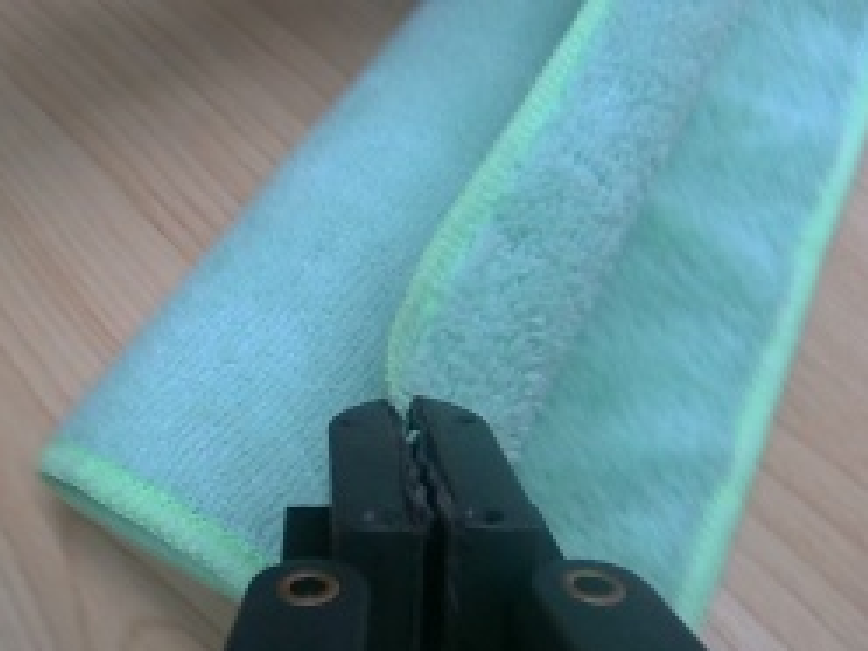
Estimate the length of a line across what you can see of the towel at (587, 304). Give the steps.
Real size: about 13.2 cm
Opposite edges: (260, 194), (784, 371)
Size in pixels = sqrt((784 - 260)^2 + (371 - 194)^2) = 553 px
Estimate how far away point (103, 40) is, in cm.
23.3
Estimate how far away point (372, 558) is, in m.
0.077
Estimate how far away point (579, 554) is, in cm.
14.9
